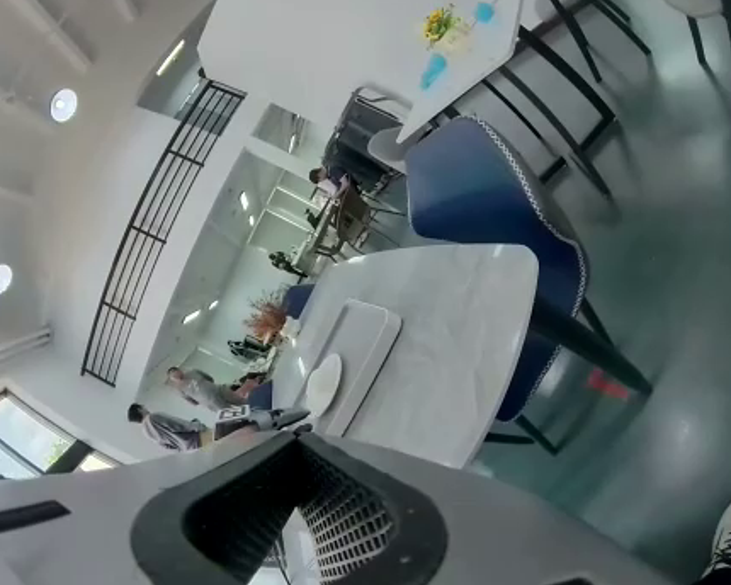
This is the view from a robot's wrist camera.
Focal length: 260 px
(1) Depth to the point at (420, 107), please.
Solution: 41.3 inches
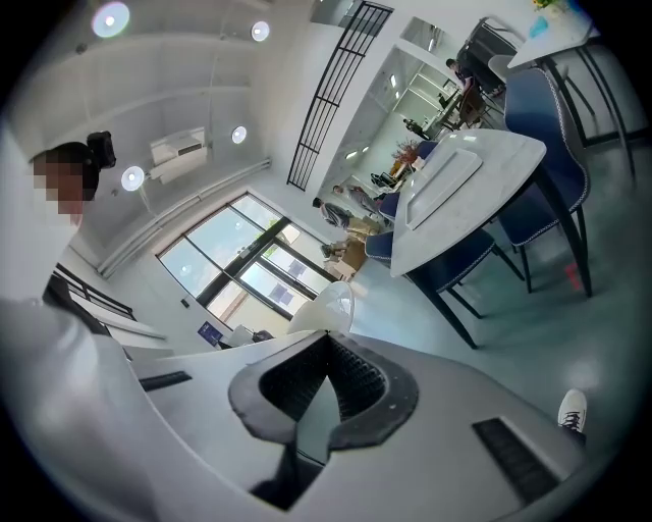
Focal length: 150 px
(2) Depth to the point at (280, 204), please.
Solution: 178.2 inches
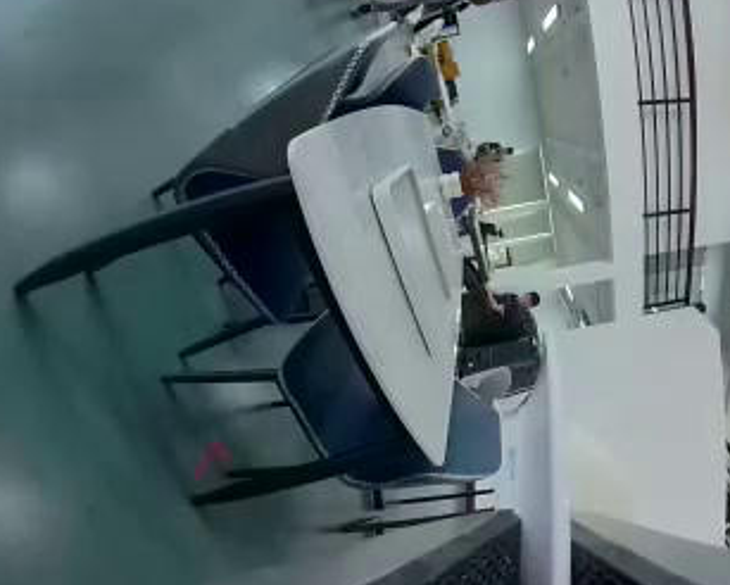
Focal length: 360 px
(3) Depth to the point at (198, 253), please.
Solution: 47.9 inches
